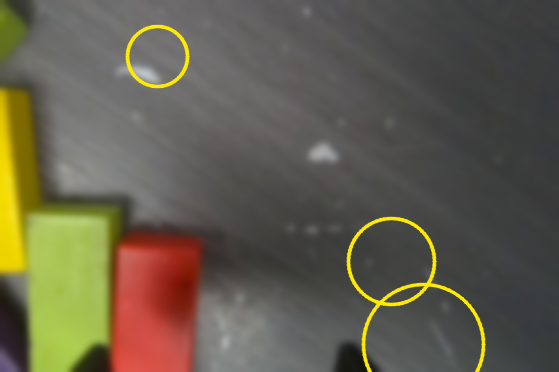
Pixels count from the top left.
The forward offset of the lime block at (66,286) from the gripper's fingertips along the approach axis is 27 millimeters.
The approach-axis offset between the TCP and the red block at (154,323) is 23 millimeters.
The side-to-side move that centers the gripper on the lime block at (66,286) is 59 millimeters left.
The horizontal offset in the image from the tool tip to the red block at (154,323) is 29 millimeters left.
